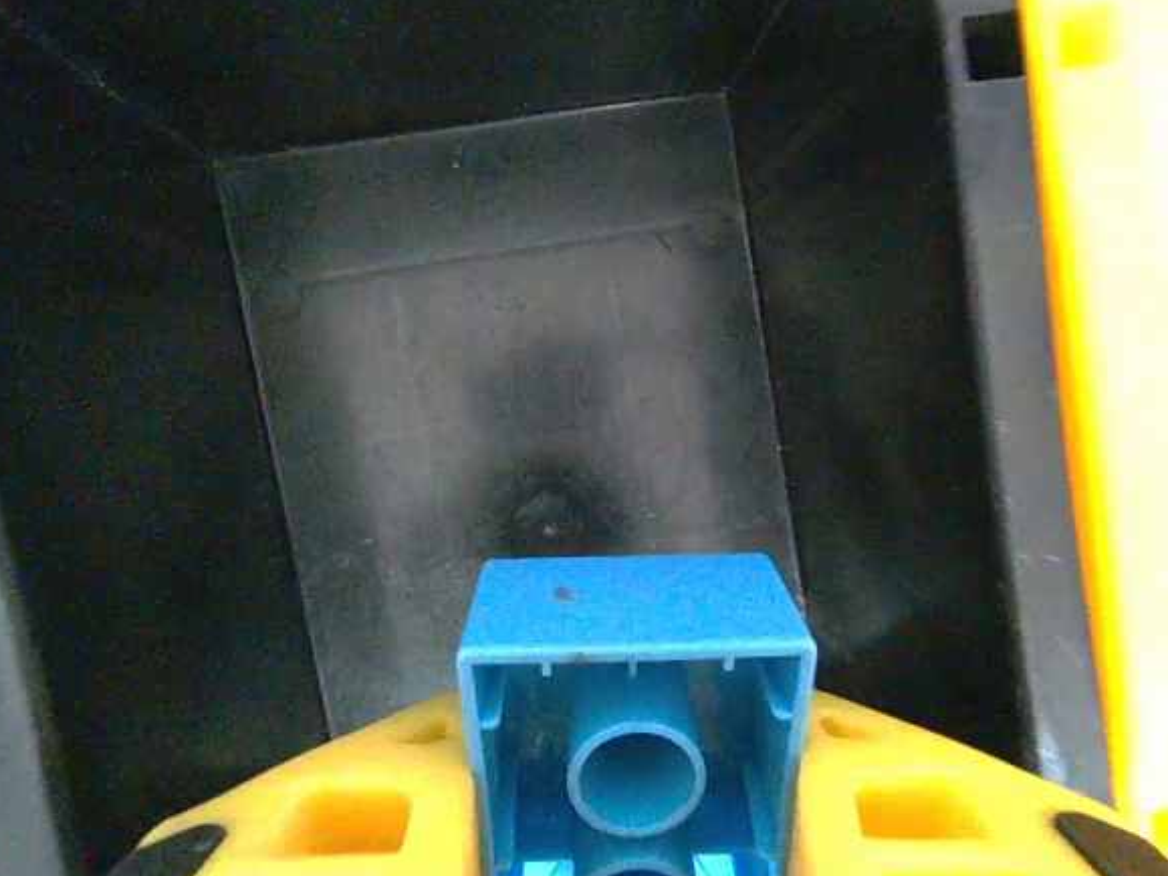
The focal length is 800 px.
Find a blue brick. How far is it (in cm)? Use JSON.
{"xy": [638, 654], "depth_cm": 6.8}
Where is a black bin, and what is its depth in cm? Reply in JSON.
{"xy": [485, 344], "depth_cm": 15.2}
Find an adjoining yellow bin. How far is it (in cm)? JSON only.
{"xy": [1138, 362], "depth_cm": 8.5}
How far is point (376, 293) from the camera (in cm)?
14.9
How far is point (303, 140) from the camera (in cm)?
14.3
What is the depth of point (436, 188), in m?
0.149
